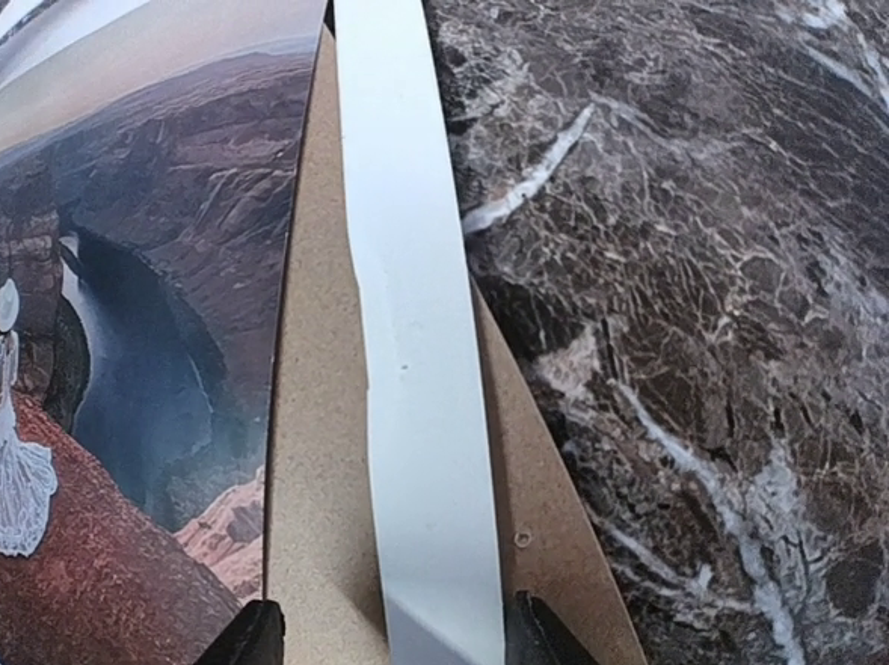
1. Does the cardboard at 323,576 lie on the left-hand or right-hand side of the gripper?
left
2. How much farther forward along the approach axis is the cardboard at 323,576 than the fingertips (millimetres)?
Close to 18 millimetres.
